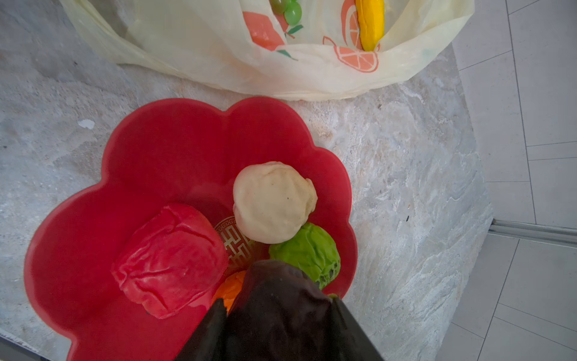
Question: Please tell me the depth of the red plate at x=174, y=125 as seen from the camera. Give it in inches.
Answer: Depth: 5.7 inches.

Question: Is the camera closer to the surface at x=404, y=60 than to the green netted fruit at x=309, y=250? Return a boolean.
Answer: False

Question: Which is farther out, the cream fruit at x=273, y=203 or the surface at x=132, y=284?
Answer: That would be the cream fruit at x=273, y=203.

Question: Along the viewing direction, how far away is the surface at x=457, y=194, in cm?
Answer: The camera is 46.6 centimetres from the surface at x=457, y=194.

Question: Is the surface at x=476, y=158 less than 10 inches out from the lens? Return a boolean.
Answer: False

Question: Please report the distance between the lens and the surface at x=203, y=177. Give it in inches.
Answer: About 7.4 inches.

